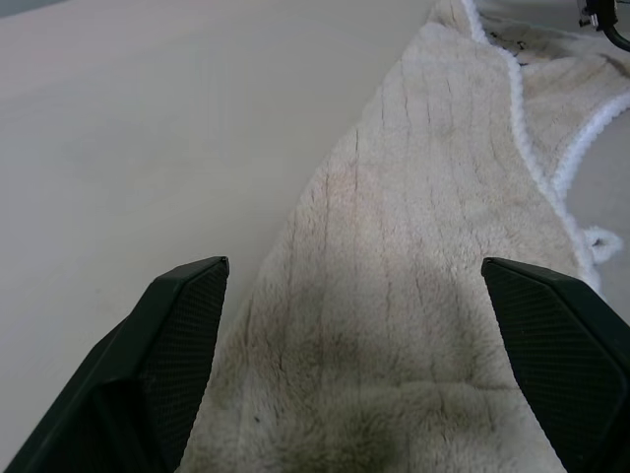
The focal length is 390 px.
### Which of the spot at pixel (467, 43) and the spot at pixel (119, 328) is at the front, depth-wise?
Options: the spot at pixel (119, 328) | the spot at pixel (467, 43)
the spot at pixel (119, 328)

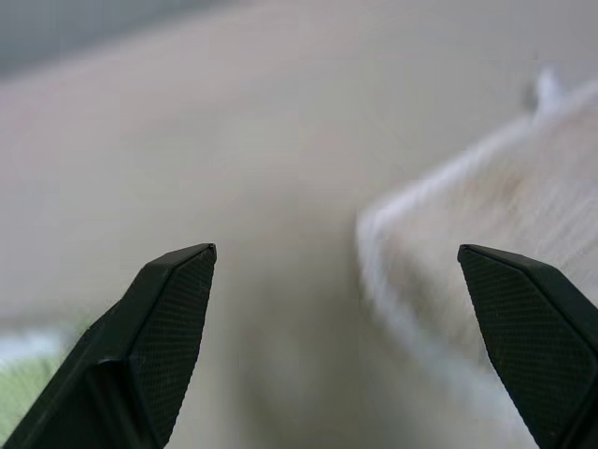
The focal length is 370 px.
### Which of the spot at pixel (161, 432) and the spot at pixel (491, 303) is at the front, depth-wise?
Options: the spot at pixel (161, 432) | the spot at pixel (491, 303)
the spot at pixel (161, 432)

